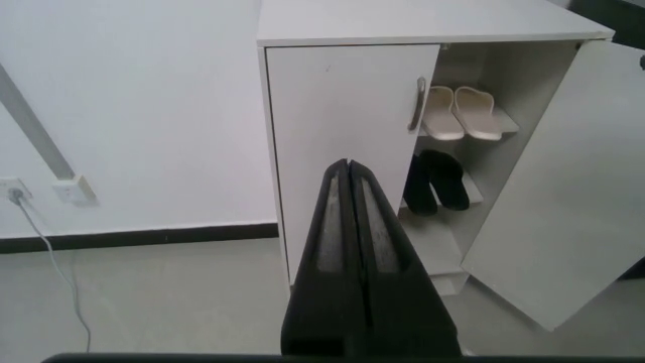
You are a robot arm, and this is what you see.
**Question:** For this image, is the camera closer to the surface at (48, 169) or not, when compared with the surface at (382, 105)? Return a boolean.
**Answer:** false

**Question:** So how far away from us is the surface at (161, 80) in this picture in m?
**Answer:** roughly 0.762 m

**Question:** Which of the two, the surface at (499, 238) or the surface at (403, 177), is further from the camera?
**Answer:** the surface at (499, 238)

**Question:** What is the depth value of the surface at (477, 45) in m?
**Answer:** roughly 0.787 m

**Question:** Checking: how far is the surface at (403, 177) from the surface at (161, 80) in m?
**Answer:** roughly 0.593 m

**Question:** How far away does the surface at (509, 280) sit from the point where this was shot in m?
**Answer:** roughly 0.856 m

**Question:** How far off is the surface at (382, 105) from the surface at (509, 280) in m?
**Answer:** roughly 0.638 m

